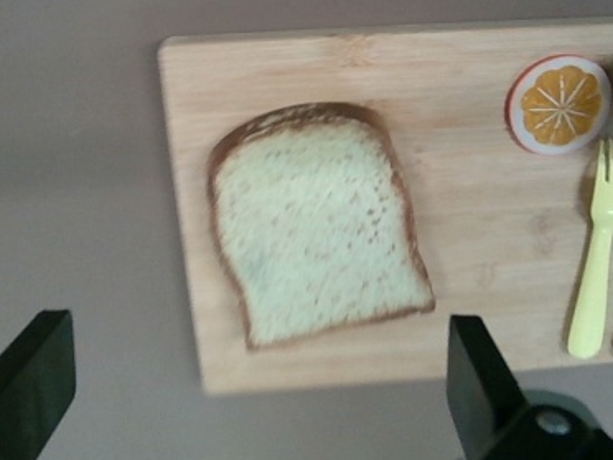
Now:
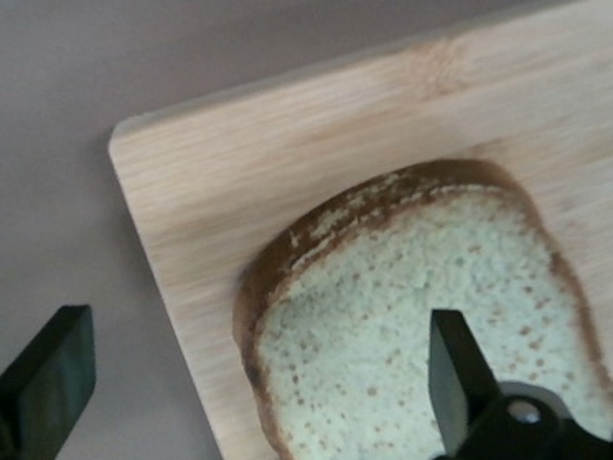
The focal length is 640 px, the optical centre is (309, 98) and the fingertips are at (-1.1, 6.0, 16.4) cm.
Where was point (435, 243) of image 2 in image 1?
[326, 147]
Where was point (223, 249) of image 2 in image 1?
[210, 122]
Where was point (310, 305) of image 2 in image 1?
[249, 163]
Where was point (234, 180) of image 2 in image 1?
[225, 85]
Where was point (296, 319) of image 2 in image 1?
[239, 169]
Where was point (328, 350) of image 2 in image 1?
[254, 191]
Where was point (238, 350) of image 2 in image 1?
[206, 180]
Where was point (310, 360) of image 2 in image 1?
[243, 194]
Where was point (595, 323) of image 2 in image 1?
[415, 220]
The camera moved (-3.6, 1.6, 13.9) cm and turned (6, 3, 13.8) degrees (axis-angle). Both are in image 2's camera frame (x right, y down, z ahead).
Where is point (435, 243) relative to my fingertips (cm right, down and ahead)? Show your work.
Match in image 1: (326, 147)
Lens distortion: small
Without the rotation = (326, 147) rotated by (-6, -3, -13.8) degrees = (312, 213)
Shift in x = 312 - 435 = -123 px
Pixels from centre = 312 - 309 = 3 px
Depth = (focal length × move right - pixels from centre × move ahead) / shift = (640 × (-3.6) - 3 × 13.9) / (-123) = (-2304 - 41.7) / (-123) = -2345.7 / (-123) = 19.1 cm
Right of the camera = (x - centre x) × depth / focal length = (435 - 309) × 19.1 / 640 = 3.8 cm
Down from the camera = (y - centre y) × depth / focal length = (243 - 98) × 19.1 / 640 = 4.3 cm
From the fingertips = (right, down, depth) - fingertips = (3.8, 4.3, 19.1) - (-1.1, 6.0, 16.4) = (4.9, -1.7, 2.7) cm
Between the fingers? no
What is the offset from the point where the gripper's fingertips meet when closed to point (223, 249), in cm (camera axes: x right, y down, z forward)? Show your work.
Match in image 1: (210, 122)
Lens distortion: small
Without the rotation = (210, 122) rotated by (-6, -3, -13.8) degrees = (191, 217)
Shift in x = 191 - 223 = -32 px
Pixels from centre = 191 - 309 = -118 px
Depth = (focal length × move right - pixels from centre × move ahead) / shift = (640 × (-3.6) - (-118) × 13.9) / (-32) = (-2304 - (-1640.2)) / (-32) = -663.8 / (-32) = 20.7 cm
Right of the camera = (x - centre x) × depth / focal length = (223 - 309) × 20.7 / 640 = -2.8 cm
Down from the camera = (y - centre y) × depth / focal length = (249 - 98) × 20.7 / 640 = 4.9 cm
From the fingertips = (right, down, depth) - fingertips = (-2.8, 4.9, 20.7) - (-1.1, 6.0, 16.4) = (-1.7, -1.1, 4.3) cm
Between the fingers? no
